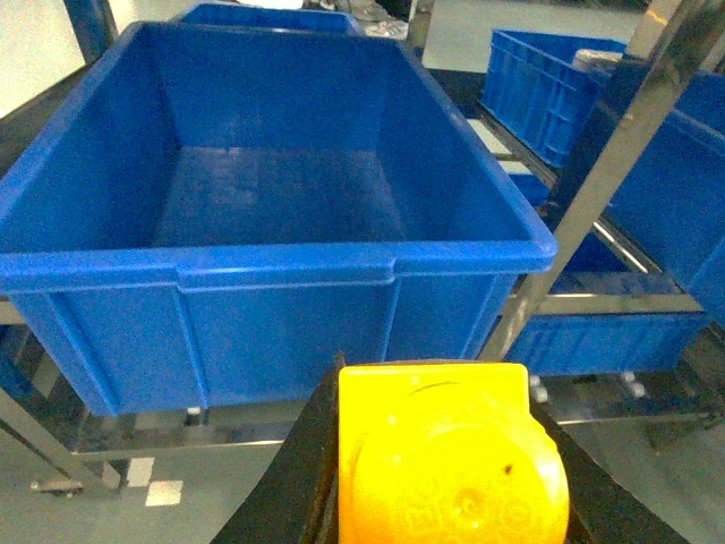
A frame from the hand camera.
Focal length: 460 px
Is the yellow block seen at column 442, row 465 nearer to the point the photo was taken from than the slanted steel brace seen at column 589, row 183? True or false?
true
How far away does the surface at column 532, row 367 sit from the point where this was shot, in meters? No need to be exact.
around 0.91 m
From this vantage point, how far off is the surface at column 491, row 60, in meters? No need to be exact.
around 0.94 m
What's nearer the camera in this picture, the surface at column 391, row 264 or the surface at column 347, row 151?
the surface at column 391, row 264
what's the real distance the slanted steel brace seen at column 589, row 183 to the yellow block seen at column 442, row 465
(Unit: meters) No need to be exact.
around 0.42 m
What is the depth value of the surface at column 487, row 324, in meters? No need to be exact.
around 0.33 m
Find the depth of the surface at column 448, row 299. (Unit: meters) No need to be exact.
around 0.30 m
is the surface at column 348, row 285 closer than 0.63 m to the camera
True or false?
true
